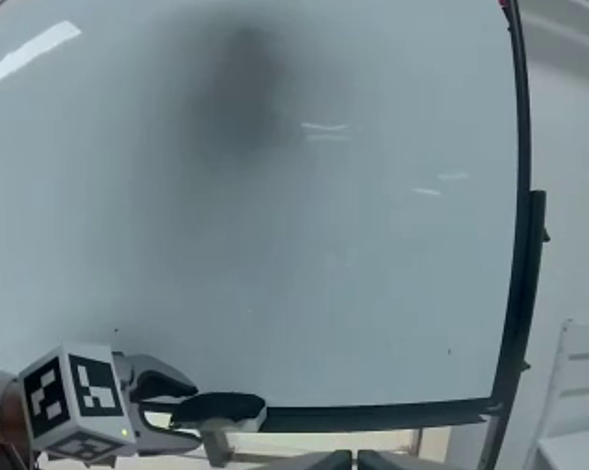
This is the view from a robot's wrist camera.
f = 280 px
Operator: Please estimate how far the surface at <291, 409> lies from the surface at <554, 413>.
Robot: about 92 centimetres
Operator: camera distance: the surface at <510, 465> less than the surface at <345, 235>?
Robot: no
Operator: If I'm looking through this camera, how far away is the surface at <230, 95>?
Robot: about 37 centimetres
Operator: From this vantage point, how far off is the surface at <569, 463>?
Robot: about 38 centimetres
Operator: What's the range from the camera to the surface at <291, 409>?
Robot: about 35 centimetres
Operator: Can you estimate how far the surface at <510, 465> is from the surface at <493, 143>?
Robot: about 105 centimetres
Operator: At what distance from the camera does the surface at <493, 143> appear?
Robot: about 32 centimetres
